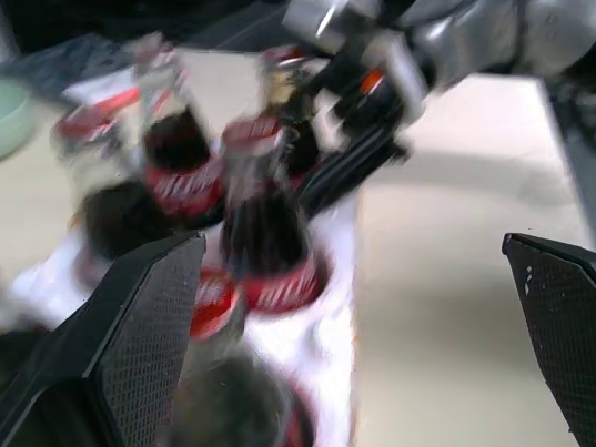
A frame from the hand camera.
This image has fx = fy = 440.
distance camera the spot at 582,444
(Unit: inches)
It's 2.8 in away.
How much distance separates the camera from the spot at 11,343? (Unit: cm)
Roughly 16.4 cm from the viewpoint.
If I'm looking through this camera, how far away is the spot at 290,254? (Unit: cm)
Around 21.8 cm.
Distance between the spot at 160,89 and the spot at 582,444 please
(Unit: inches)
About 10.2 in.
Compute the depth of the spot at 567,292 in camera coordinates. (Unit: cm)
It's about 7.6 cm away.
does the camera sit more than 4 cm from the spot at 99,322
Yep.
